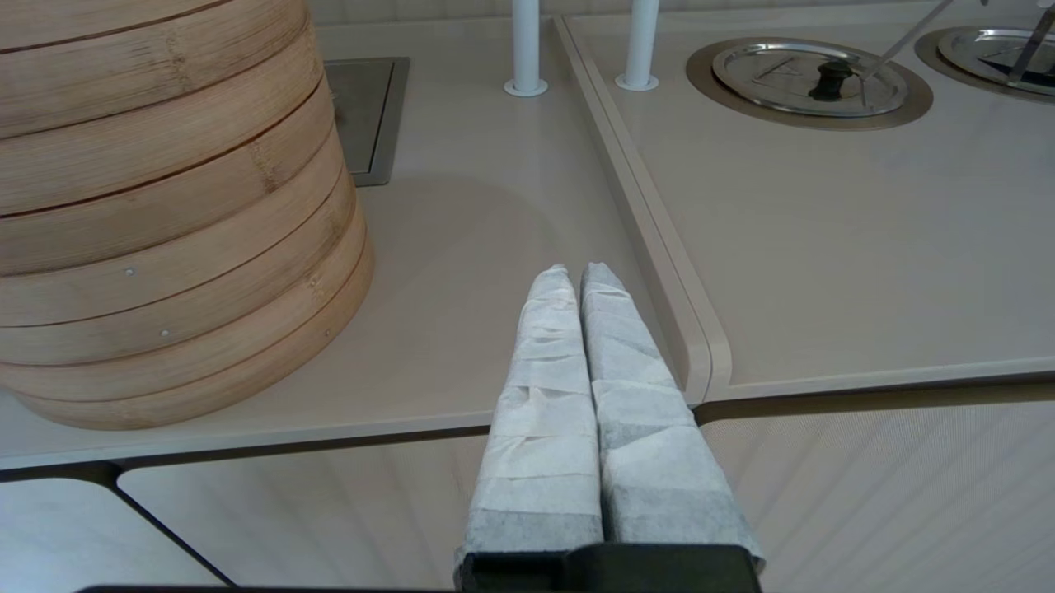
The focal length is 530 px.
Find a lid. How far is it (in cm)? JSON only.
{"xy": [793, 75], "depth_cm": 59.2}
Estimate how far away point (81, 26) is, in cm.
20.2
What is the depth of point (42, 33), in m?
0.196
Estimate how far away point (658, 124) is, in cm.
52.1
